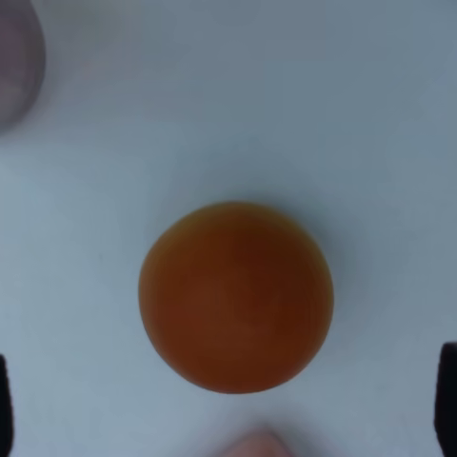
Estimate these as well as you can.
Q1. My fingers vs the red-orange fruit at <236, 286>: how far apart, left to right? Report lengths in inches.
A1. right 0.3 in

